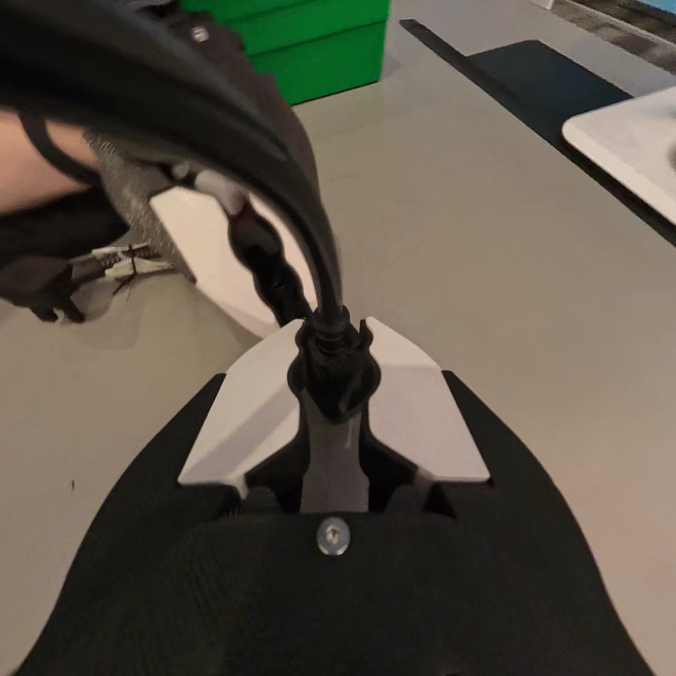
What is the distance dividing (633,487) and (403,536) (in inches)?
6.56

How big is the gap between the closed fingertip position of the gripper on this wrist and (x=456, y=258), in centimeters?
12.2

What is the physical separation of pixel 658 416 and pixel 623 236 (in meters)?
0.134

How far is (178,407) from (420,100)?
382mm

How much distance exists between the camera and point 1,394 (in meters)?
0.187

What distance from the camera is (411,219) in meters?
0.232

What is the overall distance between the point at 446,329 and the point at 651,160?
0.794 feet

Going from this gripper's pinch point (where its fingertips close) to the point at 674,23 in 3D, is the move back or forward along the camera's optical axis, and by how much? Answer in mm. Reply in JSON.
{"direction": "forward", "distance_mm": 1734}

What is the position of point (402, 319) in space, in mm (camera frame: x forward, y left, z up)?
(192, -43, 13)

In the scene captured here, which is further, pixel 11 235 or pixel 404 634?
pixel 11 235

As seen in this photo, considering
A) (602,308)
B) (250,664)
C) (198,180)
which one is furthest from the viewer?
(602,308)

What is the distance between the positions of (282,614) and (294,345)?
78mm

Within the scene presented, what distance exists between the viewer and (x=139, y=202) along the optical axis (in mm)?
126

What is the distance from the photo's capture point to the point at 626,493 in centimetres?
13.9

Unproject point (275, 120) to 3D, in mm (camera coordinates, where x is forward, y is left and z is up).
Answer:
(137, 30, 105)

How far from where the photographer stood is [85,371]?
191 millimetres

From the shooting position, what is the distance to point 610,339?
0.175 meters

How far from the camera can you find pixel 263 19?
0.825 feet

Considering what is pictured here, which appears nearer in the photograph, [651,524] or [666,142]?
[651,524]

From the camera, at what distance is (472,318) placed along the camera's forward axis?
7.42 inches

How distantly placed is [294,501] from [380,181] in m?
0.258

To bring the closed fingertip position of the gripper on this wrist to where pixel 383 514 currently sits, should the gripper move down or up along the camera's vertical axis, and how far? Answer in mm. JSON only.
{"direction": "down", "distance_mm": 40}

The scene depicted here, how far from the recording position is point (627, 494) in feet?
0.456

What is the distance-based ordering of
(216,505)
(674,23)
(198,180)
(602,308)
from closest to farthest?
(216,505) < (198,180) < (602,308) < (674,23)

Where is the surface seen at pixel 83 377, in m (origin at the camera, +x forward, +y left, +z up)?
(0.189, 0.169, -0.026)

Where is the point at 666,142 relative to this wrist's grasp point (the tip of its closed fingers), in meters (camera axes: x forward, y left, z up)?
(0.099, -0.283, 0.162)

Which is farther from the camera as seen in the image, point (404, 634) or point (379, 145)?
point (379, 145)
